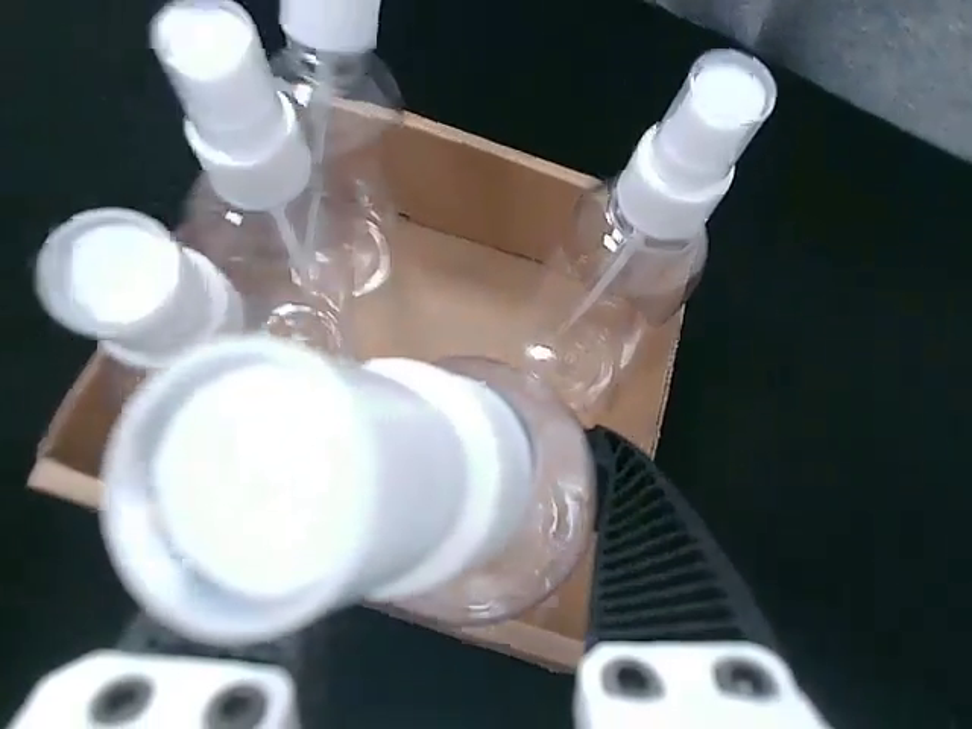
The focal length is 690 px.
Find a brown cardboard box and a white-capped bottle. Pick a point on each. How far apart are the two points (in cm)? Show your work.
Brown cardboard box: pixel (483, 205), depth ≈ 26.0 cm
White-capped bottle: pixel (618, 280), depth ≈ 19.5 cm
Offset in the image plane ≈ 5.2 cm
Depth offset = 26.0 - 19.5 = 6.5 cm
Total distance = √(offset in the image plane² + depth offset²) = √(5.2² + 6.5²) = 8.3 cm
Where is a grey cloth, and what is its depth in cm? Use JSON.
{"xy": [896, 56], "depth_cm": 33.0}
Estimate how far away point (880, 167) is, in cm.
32.4
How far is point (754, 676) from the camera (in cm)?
7.9
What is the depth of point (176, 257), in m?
0.103
